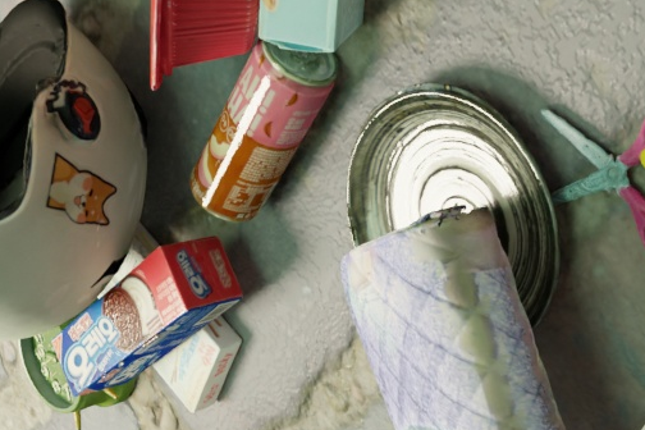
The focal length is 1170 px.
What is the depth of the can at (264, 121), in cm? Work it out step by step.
Endpoints: (301, 51), (219, 218)
Physical span ~ 13.0 cm
Apparent span = sqrt((301 - 219)**2 + (218 - 51)**2) = 186 px
Distance from the camera = focal length * physical span / apparent span = 1170 * 13.0 / 186 = 81.8 cm
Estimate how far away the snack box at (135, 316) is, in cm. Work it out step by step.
Endpoints: (60, 373), (226, 252)
Physical span ~ 16.6 cm
Apparent span = sqrt((226 - 60)**2 + (373 - 252)**2) = 205 px
Distance from the camera = focal length * physical span / apparent span = 1170 * 16.6 / 205 = 94.7 cm
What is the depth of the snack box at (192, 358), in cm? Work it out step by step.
Endpoints: (119, 265), (225, 385)
Physical span ~ 13.6 cm
Apparent span = sqrt((225 - 119)**2 + (385 - 265)**2) = 160 px
Distance from the camera = focal length * physical span / apparent span = 1170 * 13.6 / 160 = 99.5 cm
